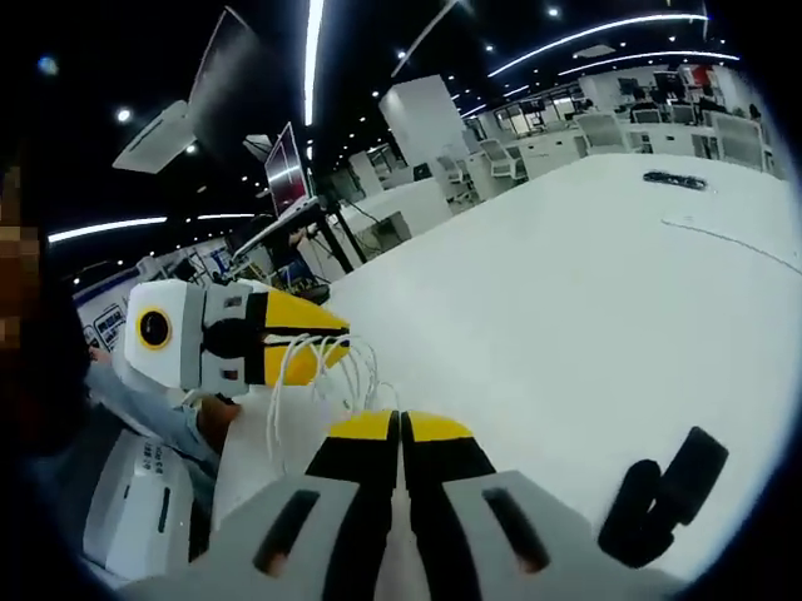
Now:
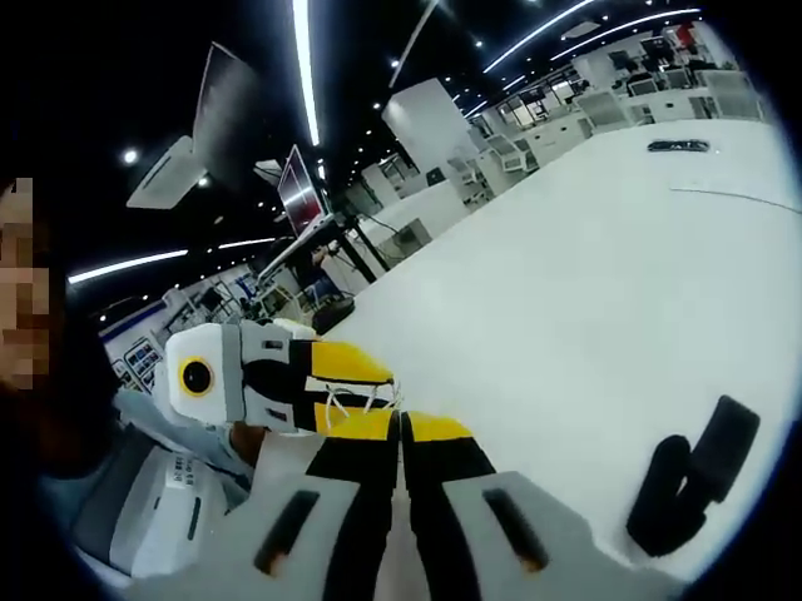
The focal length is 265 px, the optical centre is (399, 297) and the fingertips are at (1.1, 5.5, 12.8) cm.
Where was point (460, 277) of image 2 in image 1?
[441, 276]
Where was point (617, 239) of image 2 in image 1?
[602, 261]
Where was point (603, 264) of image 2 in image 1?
[586, 284]
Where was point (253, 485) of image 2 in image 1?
[220, 473]
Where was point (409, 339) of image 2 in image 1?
[385, 333]
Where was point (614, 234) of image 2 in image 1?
[600, 256]
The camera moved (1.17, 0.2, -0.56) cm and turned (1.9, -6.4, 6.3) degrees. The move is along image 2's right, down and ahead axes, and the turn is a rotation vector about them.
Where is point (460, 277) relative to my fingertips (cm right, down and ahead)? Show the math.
Match in image 1: (441, 276)
Lens distortion: too large to triangulate
Depth ≈ 34.8 cm
Right of the camera = (x - centre x) * depth / focal length = (460 - 399) * 34.8 / 265 = 8.0 cm
Down from the camera = (y - centre y) * depth / focal length = (277 - 297) * 34.8 / 265 = -2.6 cm
From the fingertips = (right, down, depth) - fingertips = (8.0, -2.6, 34.8) - (1.1, 5.5, 12.8) = (6.9, -8.1, 22.0) cm
Between the fingers? no
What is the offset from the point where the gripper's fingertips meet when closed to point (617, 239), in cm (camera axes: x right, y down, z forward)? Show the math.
Match in image 1: (602, 261)
Lens distortion: too large to triangulate
Depth ≈ 19.7 cm
Right of the camera ≈ 22.1 cm
Down from the camera ≈ -5.9 cm
From the fingertips = (right, down, depth) - fingertips = (22.1, -5.9, 19.7) - (1.1, 5.5, 12.8) = (21.0, -11.4, 6.9) cm
Between the fingers? no
